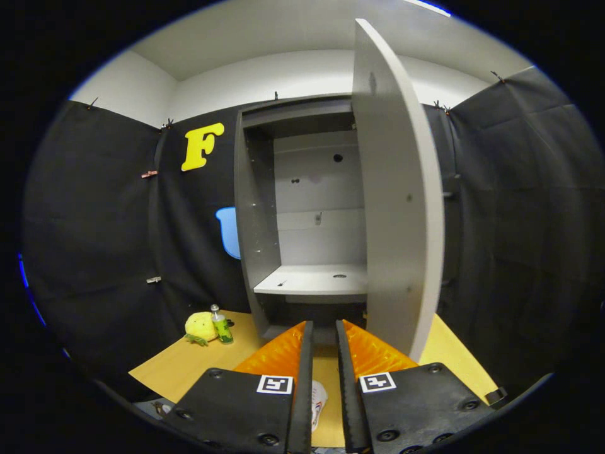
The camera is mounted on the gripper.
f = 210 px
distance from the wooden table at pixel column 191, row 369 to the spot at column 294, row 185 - 85 cm
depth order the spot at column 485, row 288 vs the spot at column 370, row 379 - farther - The spot at column 485, row 288
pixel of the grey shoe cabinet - column 258, row 208
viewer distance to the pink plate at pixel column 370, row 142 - Not in this picture
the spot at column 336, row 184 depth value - 73 cm
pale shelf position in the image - column 317, row 279
